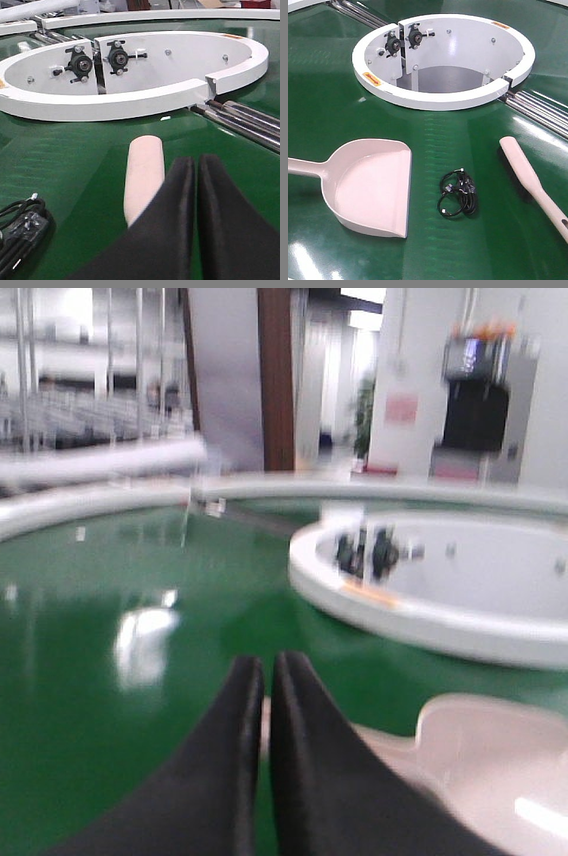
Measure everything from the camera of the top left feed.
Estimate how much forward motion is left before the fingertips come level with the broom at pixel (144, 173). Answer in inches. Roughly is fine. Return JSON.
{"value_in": 8}
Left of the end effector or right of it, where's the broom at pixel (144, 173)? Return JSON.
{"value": "left"}
